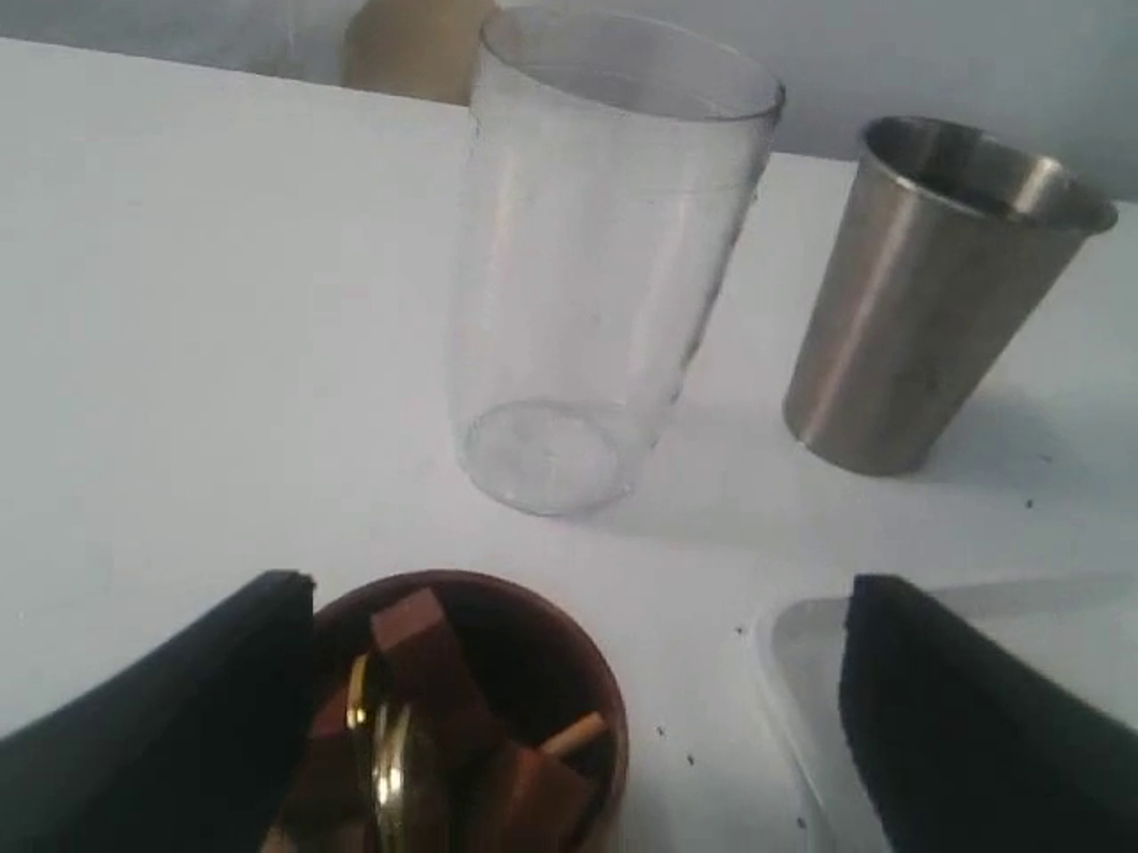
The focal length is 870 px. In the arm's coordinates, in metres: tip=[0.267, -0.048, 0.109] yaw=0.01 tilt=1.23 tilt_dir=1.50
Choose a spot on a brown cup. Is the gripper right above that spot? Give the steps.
Brown cup: at (539, 670)
Going straight down, the gripper lands at: (513, 791)
Gap right in the image ≈ 0.007 m
Gap up in the image ≈ 0.034 m
Image right, in the arm's axes = (cos(yaw), sin(yaw)) = (cos(0.01), sin(0.01)) = (1.000, 0.010)
Image up, in the arm's axes = (-sin(yaw), cos(yaw)) = (-0.010, 1.000)
Move = gap right × image right + gap up × image up = 0.007 × (1.000, 0.010) + 0.034 × (-0.010, 1.000) = (0.007, 0.034) m
Target = tip + move = (0.267, -0.048) + (0.007, 0.034) = (0.274, -0.014) m
Distance to move = √(0.007² + 0.034²) = 0.035 m
Lined up (within 0.02 m)? 0.035 ≥ 0.02, so no
